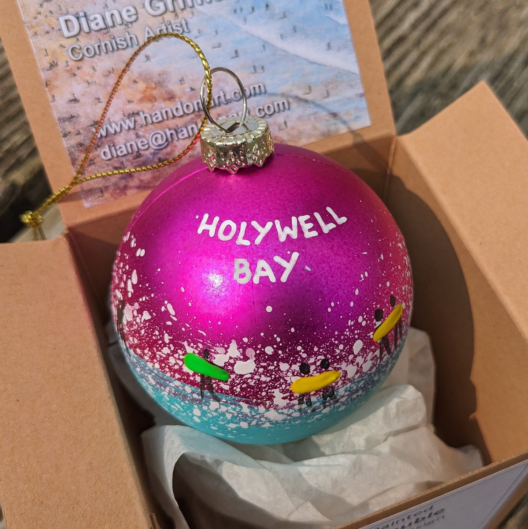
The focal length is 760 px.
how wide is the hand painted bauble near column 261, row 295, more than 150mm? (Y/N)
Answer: N
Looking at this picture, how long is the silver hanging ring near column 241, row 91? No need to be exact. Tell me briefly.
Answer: It measures roughly 17mm.
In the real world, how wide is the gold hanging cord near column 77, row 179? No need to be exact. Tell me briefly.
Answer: Around 24mm across.
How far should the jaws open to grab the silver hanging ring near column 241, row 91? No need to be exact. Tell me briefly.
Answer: roughly 12mm
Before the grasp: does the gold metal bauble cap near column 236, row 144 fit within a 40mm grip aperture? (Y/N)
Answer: Y
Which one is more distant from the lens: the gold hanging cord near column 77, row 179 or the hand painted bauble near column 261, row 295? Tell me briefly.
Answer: It's the gold hanging cord.
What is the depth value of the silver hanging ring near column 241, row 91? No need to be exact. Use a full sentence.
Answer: The silver hanging ring near column 241, row 91 sits about 204mm away.
